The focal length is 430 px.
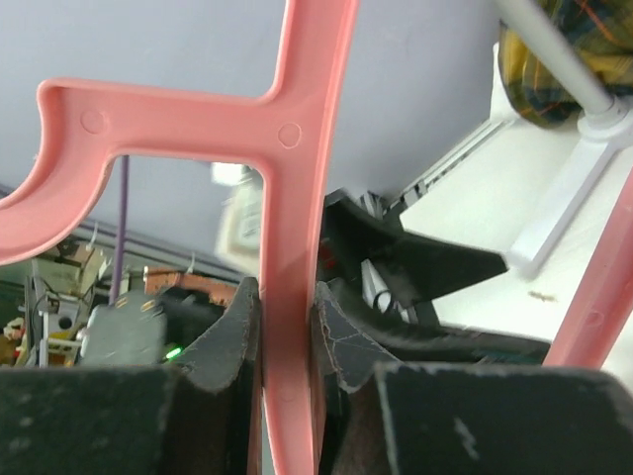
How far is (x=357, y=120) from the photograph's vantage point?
2.011 feet

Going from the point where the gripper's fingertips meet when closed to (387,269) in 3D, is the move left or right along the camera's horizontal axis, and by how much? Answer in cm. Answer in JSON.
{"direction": "right", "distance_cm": 5.7}

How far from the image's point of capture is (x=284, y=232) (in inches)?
4.37

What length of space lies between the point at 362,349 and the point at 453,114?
610 mm

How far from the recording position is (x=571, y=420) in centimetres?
3.4

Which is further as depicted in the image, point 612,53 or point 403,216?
point 403,216

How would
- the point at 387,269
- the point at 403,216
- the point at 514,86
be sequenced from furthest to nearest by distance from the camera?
the point at 403,216 > the point at 514,86 > the point at 387,269

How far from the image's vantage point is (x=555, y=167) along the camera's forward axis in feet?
1.595

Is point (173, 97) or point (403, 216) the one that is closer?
point (173, 97)

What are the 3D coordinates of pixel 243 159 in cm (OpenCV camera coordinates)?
(-1.8, -1.9, 10.4)

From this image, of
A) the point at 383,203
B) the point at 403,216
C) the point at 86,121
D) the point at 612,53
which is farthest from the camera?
the point at 383,203

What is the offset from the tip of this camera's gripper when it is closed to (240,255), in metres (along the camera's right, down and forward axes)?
(-0.027, -0.009, 0.054)

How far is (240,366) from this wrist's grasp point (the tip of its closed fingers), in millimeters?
74

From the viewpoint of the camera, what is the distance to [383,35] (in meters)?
0.520

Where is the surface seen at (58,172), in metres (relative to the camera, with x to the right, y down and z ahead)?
(-0.062, -0.016, 0.099)

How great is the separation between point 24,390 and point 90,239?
716mm

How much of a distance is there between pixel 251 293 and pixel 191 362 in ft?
0.156

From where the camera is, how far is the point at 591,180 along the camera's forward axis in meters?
0.450

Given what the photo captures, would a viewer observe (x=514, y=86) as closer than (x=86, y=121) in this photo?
No

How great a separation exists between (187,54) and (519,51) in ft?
1.192

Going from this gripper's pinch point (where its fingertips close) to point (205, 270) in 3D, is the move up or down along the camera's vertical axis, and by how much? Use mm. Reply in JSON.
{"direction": "down", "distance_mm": 43}

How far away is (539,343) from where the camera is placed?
21.1cm

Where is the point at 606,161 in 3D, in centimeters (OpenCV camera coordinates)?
(29.4, -7.7, 44.7)

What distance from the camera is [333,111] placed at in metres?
0.102

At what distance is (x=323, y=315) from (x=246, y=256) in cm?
10.2

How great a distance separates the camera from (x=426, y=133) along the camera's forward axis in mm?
650

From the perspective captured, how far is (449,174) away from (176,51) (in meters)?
0.394
